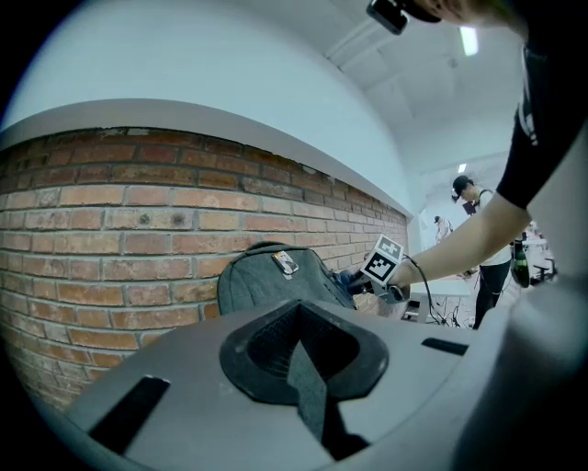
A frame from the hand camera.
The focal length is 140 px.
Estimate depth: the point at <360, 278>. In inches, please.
Maybe 12.9 in.

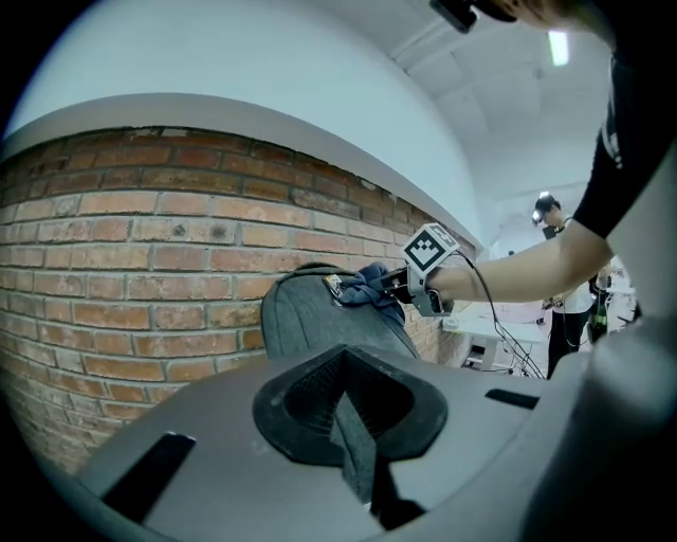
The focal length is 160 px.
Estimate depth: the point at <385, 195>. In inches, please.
Maybe 23.6 in.

